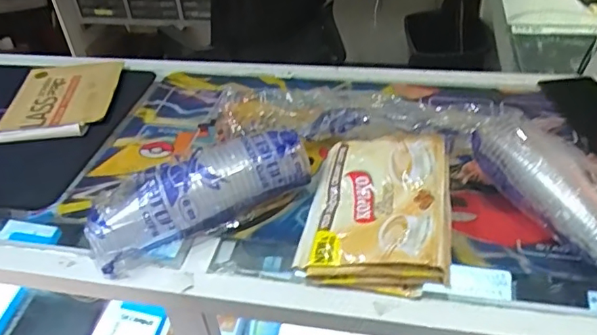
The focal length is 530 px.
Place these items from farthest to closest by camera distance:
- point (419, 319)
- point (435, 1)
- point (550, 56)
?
point (435, 1) → point (550, 56) → point (419, 319)

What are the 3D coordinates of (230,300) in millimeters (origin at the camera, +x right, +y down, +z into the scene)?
(-58, 114, 452)

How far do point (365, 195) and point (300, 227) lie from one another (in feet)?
0.23

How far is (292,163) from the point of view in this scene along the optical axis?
509 mm

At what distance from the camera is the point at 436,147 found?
510 millimetres

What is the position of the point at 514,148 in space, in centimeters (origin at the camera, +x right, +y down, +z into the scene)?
(19.6, -1.8, 48.1)

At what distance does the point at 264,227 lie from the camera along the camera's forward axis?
50.8 cm

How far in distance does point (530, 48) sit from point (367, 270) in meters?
1.15

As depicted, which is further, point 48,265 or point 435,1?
point 435,1

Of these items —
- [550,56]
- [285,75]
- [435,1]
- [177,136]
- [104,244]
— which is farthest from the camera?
[435,1]

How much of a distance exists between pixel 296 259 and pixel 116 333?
13.67 inches

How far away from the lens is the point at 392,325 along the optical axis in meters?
0.43

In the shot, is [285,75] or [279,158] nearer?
[279,158]

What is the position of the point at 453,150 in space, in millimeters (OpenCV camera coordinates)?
(168, -18, 576)

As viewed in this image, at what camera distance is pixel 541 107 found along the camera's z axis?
0.63 meters

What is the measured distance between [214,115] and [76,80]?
0.799 ft

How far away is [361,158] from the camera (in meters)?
0.54

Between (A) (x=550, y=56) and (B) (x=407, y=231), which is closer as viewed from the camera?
(B) (x=407, y=231)

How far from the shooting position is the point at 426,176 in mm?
490

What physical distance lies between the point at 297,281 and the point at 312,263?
2.6 cm

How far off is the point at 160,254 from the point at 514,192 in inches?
13.02

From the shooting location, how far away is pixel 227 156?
19.62 inches

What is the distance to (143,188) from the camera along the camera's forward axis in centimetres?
48.3
